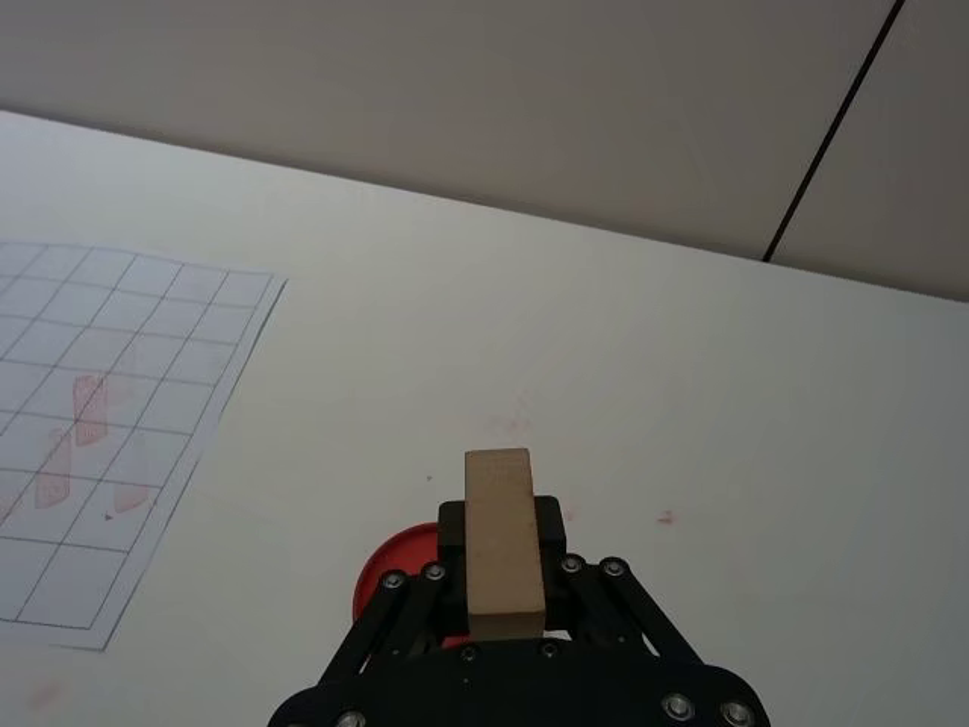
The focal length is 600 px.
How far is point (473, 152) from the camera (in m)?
0.392
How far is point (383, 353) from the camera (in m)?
0.319
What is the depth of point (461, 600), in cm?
13.9
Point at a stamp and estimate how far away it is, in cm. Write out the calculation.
Position in the image: (501, 492)
Edges: (465, 546), (538, 542)
Apparent span = √((538 − 465)² + (546 − 542)²) = 73 px
Physical span ≈ 1.8 cm
Depth = focal length × physical span ÷ apparent span = 600 × 1.8 ÷ 73 = 14.8 cm
